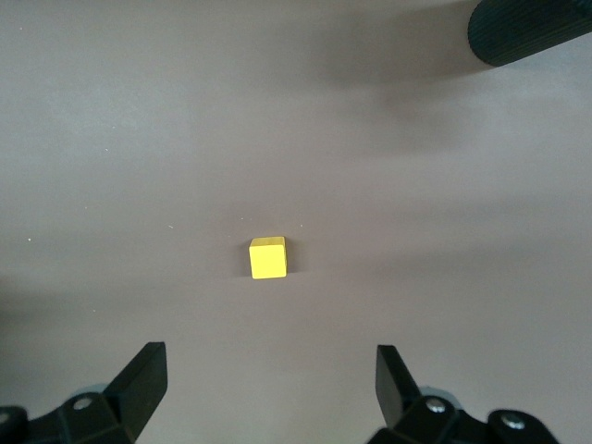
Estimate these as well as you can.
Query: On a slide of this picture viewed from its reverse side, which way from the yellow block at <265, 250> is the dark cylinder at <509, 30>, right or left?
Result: Left.
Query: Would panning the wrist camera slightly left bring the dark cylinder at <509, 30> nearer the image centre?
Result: No.
